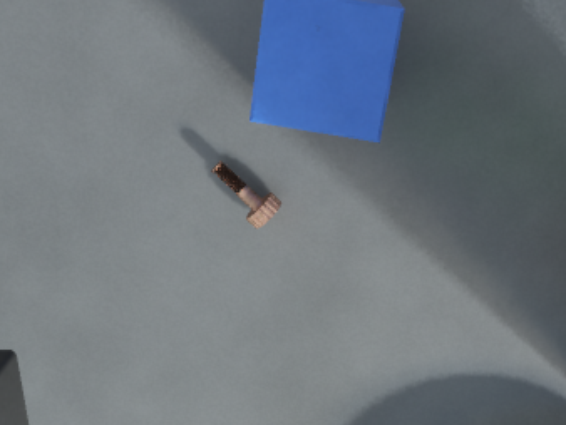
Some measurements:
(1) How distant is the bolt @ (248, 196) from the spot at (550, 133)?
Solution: 0.079 m.
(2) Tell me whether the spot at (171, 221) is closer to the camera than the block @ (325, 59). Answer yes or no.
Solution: No.
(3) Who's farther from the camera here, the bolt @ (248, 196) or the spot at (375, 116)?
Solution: The bolt @ (248, 196).
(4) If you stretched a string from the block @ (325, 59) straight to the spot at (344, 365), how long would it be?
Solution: 0.096 m.
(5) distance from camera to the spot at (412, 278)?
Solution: 0.217 m.
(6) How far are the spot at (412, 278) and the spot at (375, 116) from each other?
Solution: 0.061 m.
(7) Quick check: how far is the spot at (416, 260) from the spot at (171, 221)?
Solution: 0.067 m.
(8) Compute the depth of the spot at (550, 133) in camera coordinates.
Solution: 0.201 m.
